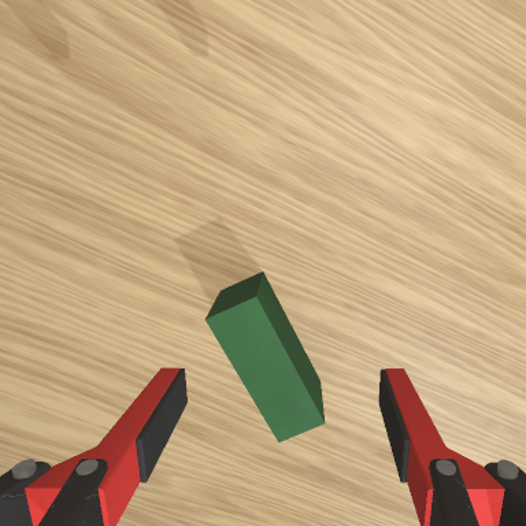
- Check whether the end effector's approach axis comes within 4 cm of the block. Reply YES or NO.
- NO.
- From the wrist cam's point of view, where is the spot at (248, 69) relative to the gripper's aim, horizontally and vertically?
- Just 3.3 cm left and 14.4 cm up.
- sideways offset the spot at (519, 158) vs gripper
- It comes to 17.1 cm right.
- Along the approach direction, how far is the block past the fingertips?
- 11.8 cm from the fingertips.
- fingertips to the spot at (248, 69), forward component along the gripper's axis only?
- The spot at (248, 69) is 16.6 cm ahead.
